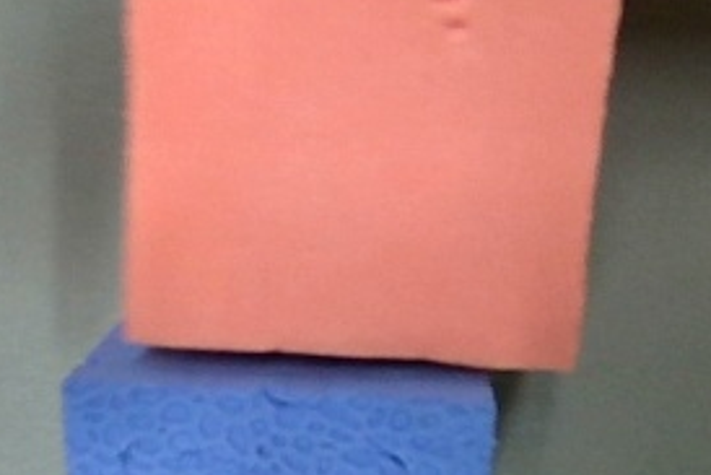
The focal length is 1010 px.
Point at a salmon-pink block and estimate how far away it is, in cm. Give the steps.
Location: (369, 84)
Opposite edges: (132, 124), (598, 142)
Size in pixels = √((598 − 132)² + (142 − 124)²) = 466 px
Real size ≈ 5.9 cm
Distance from the camera = focal length × real size ÷ size in pixels = 1010 × 5.9 ÷ 466 = 12.8 cm
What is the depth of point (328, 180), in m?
0.129
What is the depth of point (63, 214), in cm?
19.7
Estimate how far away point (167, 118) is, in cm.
13.0
